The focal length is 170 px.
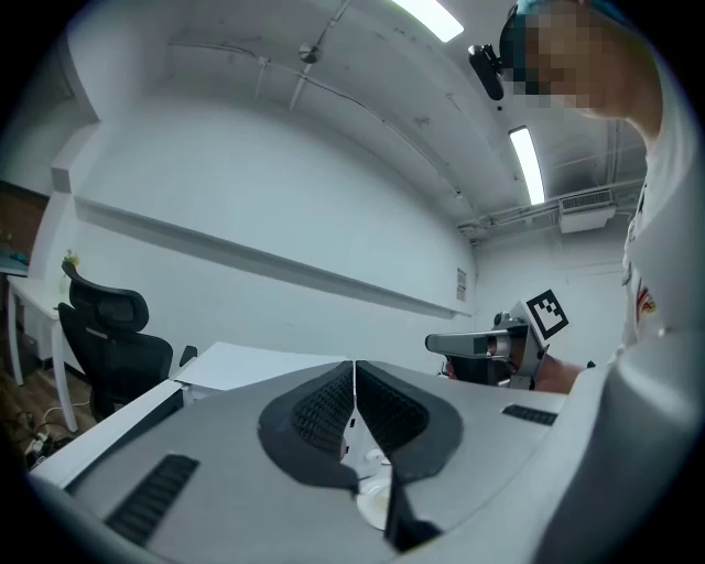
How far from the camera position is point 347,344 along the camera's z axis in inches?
60.47

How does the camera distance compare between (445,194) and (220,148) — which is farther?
(445,194)

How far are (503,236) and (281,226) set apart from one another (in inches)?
148.25

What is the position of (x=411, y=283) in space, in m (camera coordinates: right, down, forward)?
(0.678, 0.028, 1.861)

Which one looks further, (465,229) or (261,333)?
(465,229)

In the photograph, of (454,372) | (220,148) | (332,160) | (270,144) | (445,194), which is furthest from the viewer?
(445,194)

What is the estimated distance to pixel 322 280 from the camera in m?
1.465

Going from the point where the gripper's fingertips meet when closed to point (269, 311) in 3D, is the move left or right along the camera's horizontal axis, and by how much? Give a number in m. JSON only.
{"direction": "left", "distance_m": 0.661}

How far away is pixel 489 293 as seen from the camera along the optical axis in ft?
8.688

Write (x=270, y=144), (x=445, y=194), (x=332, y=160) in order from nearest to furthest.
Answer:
1. (x=270, y=144)
2. (x=332, y=160)
3. (x=445, y=194)

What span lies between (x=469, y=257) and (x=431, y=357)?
2.088 metres

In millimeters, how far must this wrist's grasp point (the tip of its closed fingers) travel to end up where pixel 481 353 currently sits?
159

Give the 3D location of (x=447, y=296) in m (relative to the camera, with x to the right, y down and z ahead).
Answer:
(1.414, 0.233, 2.276)

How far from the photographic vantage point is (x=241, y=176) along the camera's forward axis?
102.7 cm

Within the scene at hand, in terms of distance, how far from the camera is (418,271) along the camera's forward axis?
1.943 metres

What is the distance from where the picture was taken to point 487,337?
16.3 centimetres

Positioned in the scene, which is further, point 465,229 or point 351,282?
point 465,229

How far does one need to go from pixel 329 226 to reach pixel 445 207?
6.876 ft

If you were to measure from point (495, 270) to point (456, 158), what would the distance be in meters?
2.194

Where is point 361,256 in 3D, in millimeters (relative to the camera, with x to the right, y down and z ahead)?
(85, -235, 1536)

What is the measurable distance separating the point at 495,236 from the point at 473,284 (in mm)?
1065

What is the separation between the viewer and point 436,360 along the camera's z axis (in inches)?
88.33

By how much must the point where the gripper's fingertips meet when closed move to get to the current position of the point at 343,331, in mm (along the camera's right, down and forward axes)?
(-99, 417, 1417)

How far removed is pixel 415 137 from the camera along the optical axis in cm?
153.1

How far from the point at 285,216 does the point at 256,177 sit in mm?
413

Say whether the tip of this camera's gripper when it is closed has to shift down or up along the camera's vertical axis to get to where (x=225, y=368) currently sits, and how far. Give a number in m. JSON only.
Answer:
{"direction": "down", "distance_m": 0.127}

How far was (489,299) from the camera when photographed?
2629 mm
